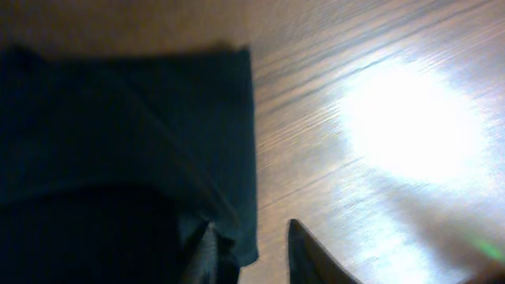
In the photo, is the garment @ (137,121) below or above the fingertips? Above.
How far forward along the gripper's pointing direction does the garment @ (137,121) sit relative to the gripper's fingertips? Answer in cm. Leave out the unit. 8.1
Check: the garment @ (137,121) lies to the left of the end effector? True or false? True.
